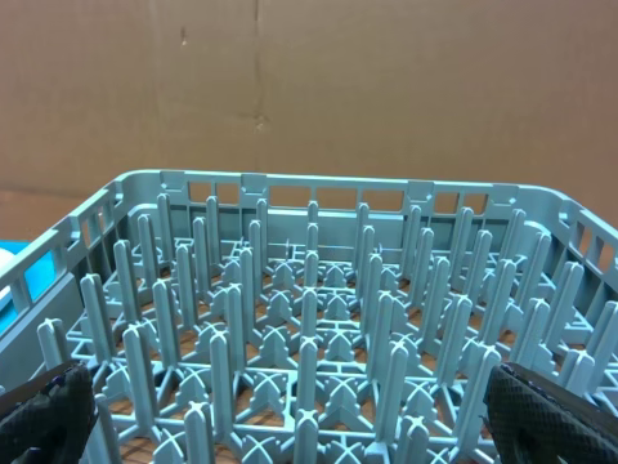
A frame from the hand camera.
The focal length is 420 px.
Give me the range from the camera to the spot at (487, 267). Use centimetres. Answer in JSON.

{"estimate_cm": 47.6}

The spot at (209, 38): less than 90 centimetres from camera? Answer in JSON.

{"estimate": true}

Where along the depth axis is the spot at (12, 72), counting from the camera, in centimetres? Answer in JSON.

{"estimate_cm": 59.0}

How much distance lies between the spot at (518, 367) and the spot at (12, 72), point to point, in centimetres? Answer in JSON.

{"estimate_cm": 74.4}

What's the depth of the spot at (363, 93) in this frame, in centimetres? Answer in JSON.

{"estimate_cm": 55.8}

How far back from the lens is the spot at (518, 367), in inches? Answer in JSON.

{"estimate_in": 3.5}

